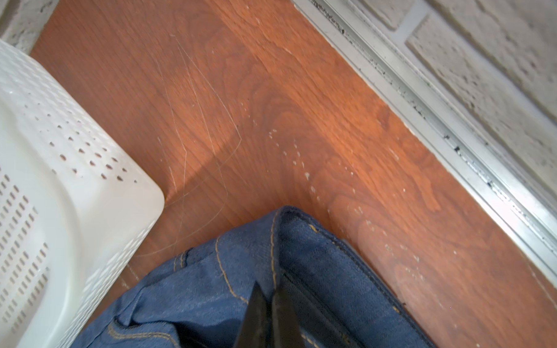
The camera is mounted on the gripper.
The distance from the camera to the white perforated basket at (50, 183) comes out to 7.0 cm.
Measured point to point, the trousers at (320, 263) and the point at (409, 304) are 7.1 cm apart.
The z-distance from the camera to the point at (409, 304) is 15.5 cm.
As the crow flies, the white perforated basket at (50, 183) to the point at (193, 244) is 12.2 cm.
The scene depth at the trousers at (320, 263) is 15.1 cm.
